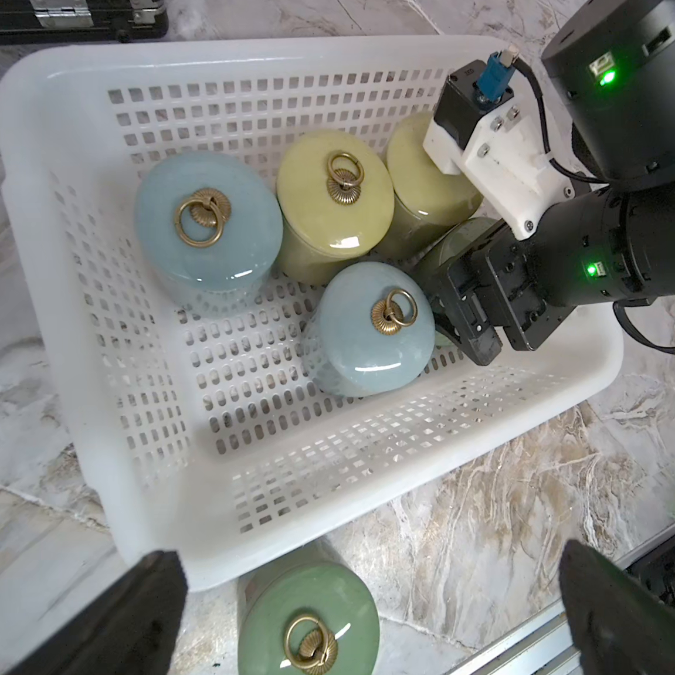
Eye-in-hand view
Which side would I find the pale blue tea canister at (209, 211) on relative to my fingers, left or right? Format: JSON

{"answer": "left"}

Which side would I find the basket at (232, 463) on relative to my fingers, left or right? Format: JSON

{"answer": "left"}

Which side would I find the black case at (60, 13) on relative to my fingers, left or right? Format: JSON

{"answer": "left"}

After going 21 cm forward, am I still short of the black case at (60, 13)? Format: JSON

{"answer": true}

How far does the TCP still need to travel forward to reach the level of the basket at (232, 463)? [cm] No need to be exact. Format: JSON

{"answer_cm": 16}

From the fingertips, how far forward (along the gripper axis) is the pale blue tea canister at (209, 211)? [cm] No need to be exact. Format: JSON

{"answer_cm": 16}

